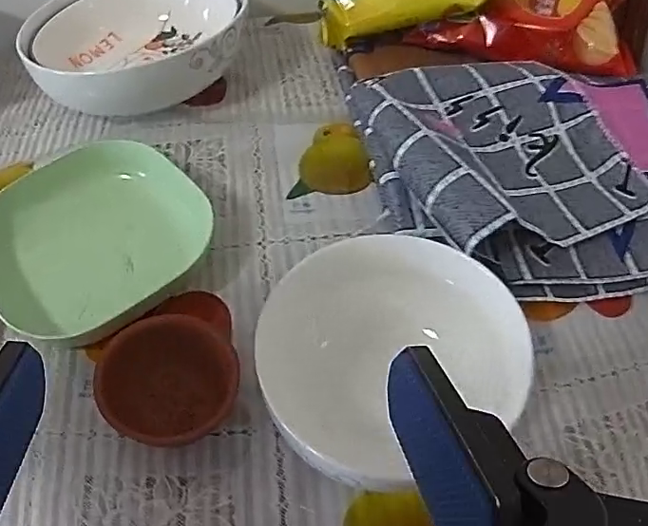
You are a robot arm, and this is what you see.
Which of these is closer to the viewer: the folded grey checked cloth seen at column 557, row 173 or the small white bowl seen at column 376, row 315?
small white bowl

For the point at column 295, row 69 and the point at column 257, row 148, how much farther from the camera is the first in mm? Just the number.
75

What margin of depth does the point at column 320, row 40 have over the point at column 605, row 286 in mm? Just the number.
188

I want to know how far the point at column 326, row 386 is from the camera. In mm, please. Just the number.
275

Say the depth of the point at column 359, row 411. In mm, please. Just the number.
276

